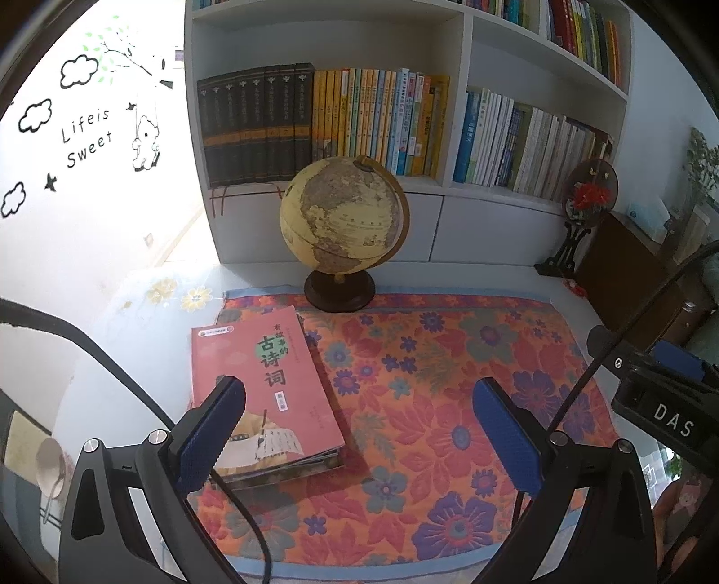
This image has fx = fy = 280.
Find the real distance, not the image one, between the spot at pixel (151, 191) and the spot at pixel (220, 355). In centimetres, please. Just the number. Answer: 196.2
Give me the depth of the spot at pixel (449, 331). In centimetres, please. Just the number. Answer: 46.9
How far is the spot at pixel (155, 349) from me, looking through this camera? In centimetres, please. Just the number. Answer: 40.7
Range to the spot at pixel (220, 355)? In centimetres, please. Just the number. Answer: 33.7
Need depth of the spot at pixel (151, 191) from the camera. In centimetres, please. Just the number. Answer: 149.8
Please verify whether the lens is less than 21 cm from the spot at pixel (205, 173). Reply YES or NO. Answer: NO
